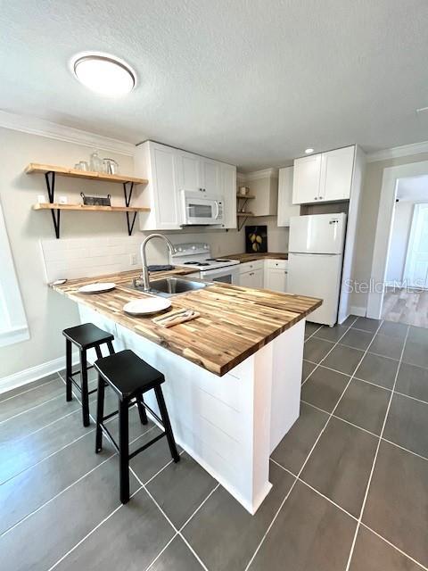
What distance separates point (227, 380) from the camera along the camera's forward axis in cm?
108

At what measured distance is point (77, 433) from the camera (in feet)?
5.37

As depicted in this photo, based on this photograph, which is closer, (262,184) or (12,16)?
(12,16)

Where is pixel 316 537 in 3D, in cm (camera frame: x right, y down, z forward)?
(46, 113, 104)

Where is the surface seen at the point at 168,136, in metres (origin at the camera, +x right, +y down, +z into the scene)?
(-0.48, -1.58, 2.46)

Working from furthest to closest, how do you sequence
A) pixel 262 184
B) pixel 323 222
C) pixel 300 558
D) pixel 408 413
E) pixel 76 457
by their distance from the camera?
pixel 262 184, pixel 323 222, pixel 408 413, pixel 76 457, pixel 300 558

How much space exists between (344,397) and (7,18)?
3046 millimetres

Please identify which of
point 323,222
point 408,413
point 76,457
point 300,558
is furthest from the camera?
point 323,222

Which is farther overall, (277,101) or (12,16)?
(277,101)

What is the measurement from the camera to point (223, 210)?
138 inches

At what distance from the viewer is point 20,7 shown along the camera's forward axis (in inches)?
39.4

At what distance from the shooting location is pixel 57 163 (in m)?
2.19

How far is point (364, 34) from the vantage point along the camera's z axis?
1.20 m

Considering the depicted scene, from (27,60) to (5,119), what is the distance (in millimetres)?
842

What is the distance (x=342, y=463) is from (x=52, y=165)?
10.2 ft

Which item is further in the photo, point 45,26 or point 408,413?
point 408,413

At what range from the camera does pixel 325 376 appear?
2.17 meters

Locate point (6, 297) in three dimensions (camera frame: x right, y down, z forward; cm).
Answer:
(-182, 11, 204)

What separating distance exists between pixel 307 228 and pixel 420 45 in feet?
6.59

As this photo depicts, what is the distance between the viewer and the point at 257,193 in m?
4.16

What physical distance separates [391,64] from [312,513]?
8.41 feet

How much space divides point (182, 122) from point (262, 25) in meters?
1.17

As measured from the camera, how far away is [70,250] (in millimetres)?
2328
